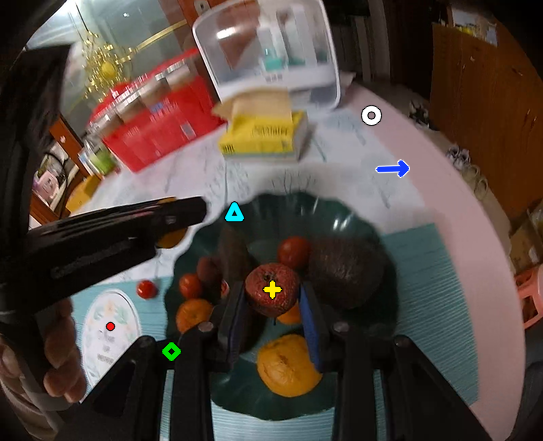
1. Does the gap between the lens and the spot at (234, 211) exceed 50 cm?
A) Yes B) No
B
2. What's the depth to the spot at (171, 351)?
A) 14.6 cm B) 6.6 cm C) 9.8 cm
B
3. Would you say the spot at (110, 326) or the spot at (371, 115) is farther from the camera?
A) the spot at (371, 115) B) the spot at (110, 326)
A
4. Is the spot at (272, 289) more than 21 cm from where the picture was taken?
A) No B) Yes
A
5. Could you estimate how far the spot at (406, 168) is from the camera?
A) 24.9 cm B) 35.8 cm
A
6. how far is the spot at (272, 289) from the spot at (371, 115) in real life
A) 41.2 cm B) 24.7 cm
A
